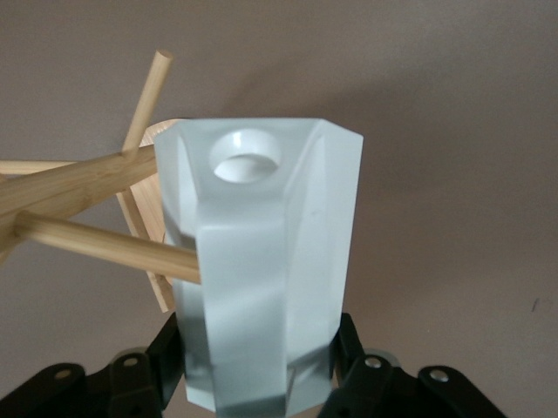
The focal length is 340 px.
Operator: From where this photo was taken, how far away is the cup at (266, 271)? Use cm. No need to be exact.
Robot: 10cm
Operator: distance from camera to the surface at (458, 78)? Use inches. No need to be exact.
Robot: 14in
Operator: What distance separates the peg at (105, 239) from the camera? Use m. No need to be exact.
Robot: 0.11m
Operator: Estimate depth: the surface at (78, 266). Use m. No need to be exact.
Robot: 0.40m
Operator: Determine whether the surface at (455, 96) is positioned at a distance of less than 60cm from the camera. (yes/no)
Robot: yes
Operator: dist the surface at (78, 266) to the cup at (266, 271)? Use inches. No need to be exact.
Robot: 15in
